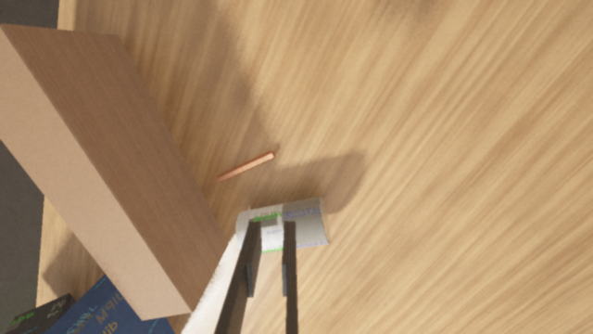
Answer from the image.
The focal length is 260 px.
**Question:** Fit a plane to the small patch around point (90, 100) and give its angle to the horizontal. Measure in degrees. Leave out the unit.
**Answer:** 90

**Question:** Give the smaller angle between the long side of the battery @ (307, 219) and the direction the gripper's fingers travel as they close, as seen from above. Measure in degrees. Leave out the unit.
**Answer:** 15

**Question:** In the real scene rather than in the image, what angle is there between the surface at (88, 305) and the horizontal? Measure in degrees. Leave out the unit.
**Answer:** 90

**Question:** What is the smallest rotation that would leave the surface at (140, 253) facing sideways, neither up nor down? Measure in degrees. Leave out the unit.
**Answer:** 90

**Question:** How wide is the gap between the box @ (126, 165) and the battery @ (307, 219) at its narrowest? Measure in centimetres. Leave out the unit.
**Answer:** 3

